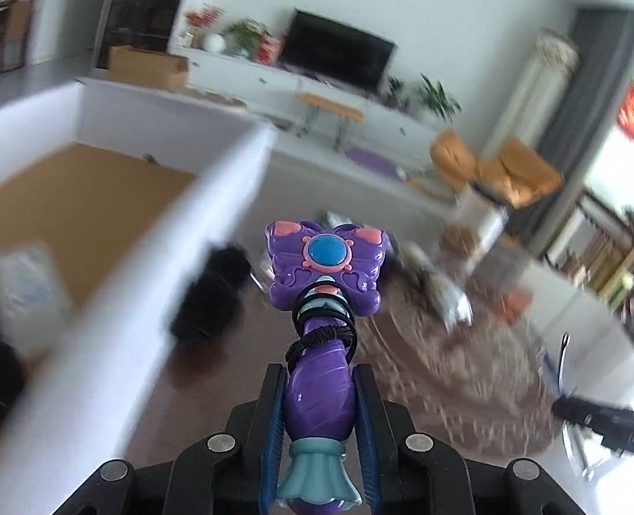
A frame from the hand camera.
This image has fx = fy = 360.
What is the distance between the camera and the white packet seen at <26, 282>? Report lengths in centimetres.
Approx. 23.0 centimetres.

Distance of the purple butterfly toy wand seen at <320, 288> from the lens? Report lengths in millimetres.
Approx. 122 millimetres.

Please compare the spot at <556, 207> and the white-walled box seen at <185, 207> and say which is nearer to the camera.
The white-walled box seen at <185, 207>.

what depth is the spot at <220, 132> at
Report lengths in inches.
Approx. 16.9 inches.

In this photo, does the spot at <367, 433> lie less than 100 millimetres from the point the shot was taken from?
Yes.

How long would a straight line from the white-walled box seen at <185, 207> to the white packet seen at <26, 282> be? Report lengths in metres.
Approx. 0.166 metres.

